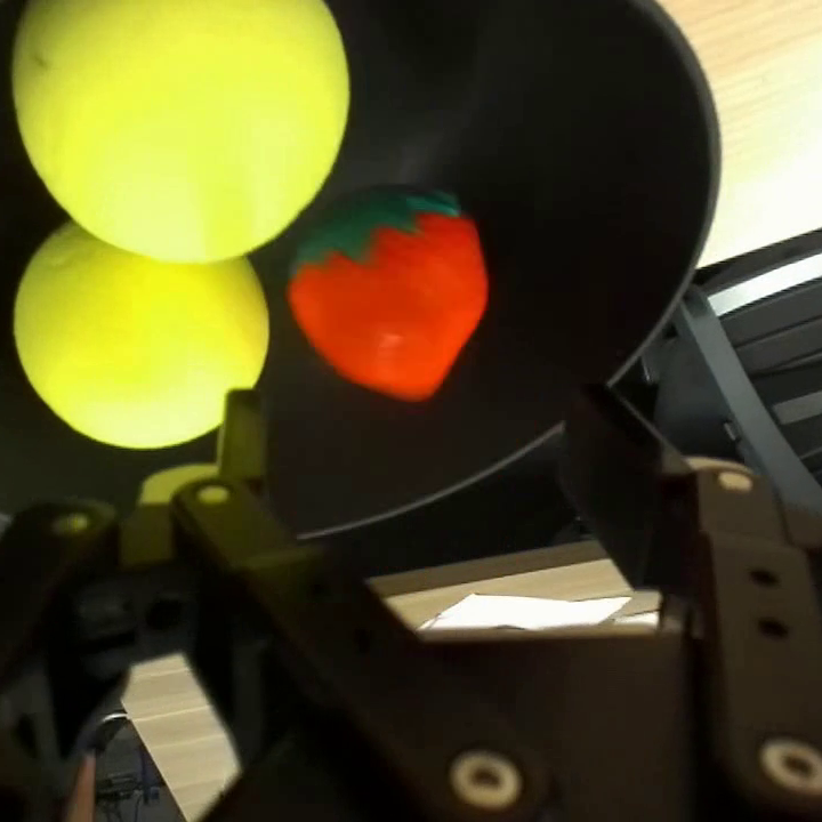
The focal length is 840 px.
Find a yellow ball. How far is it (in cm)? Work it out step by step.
Position in the image: (177, 93)
Edge pixels: (21, 131), (343, 131)
Size in pixels = 343 - 21 = 322 px
Actual size ≈ 5.8 cm
Distance from the camera = focal length * actual size / size in pixels = 840 * 5.8 / 322 = 15.1 cm
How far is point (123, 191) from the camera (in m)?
0.15
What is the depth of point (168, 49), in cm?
13.6
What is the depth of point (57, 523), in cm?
11.1
